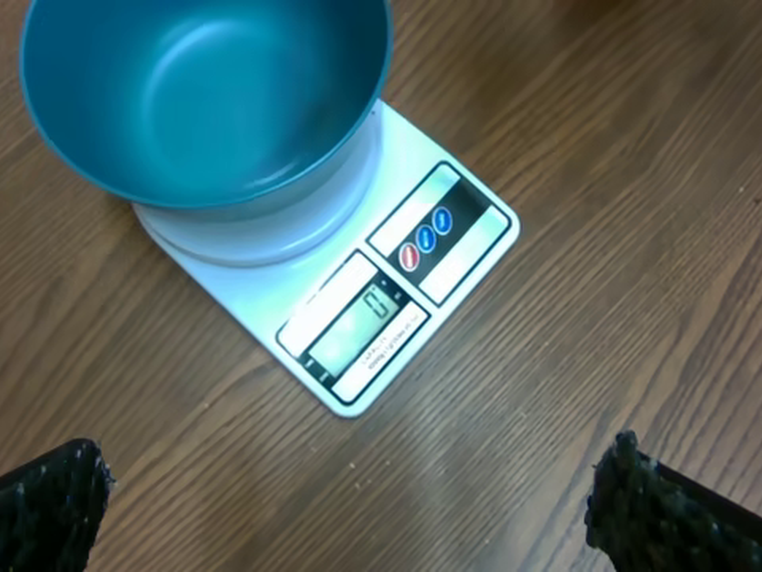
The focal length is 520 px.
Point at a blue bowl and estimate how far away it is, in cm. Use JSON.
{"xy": [199, 96], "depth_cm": 28.6}
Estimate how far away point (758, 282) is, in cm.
29.8
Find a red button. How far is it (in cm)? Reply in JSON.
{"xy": [410, 253], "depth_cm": 28.7}
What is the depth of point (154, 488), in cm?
27.7
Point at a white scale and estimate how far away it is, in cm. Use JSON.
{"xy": [343, 275], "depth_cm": 28.2}
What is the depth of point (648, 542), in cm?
8.0
